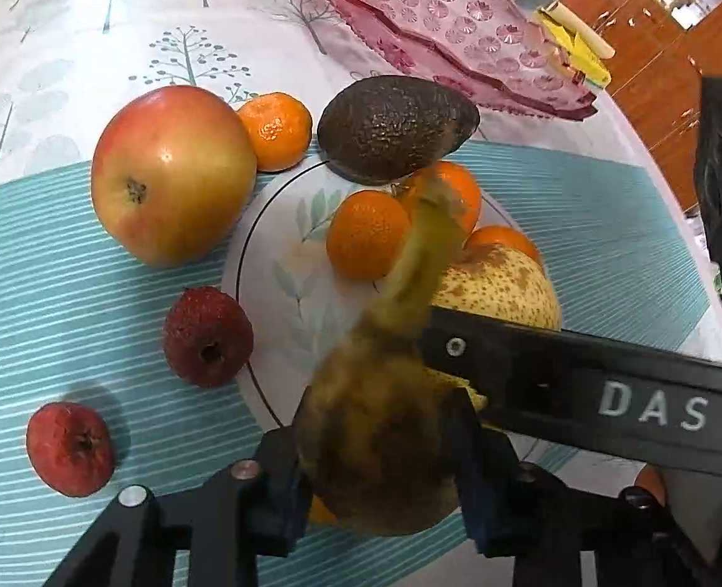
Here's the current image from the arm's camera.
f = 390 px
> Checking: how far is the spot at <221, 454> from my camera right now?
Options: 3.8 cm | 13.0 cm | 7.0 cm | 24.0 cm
13.0 cm
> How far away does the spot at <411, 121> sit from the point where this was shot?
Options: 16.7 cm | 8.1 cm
16.7 cm
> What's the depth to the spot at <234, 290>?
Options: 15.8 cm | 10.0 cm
15.8 cm
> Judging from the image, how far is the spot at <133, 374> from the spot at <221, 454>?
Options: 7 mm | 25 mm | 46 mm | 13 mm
46 mm
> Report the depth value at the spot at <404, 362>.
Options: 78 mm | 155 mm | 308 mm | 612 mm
78 mm
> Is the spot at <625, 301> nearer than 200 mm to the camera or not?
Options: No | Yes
No
